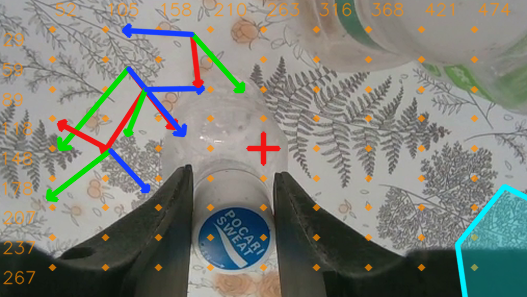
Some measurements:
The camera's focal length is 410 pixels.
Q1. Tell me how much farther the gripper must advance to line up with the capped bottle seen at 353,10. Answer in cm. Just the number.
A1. 2.8

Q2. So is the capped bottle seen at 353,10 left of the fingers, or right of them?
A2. right

